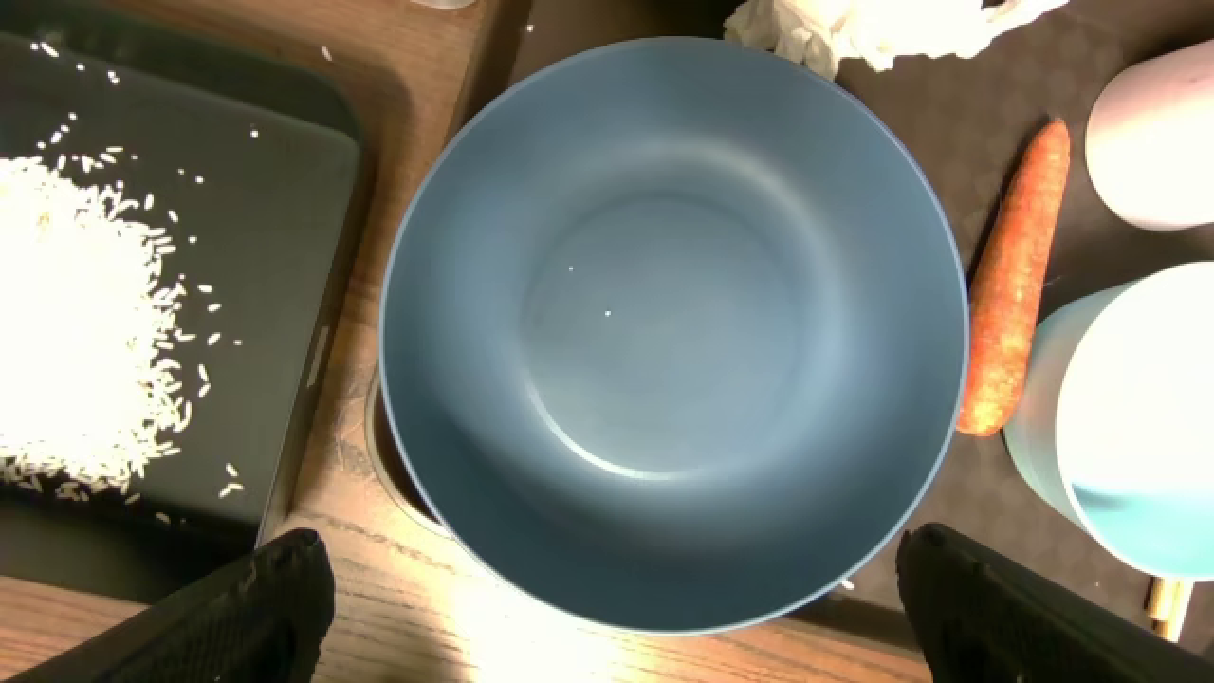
Determine the length of the small orange carrot seen at column 1006, row 295. Report lengths in centimeters. Number only.
12.9
Can you estimate how far the white tissue seen at column 820, row 31 is from the small orange carrot seen at column 1006, row 295? Report lengths in centimeters. Number only.
12.7
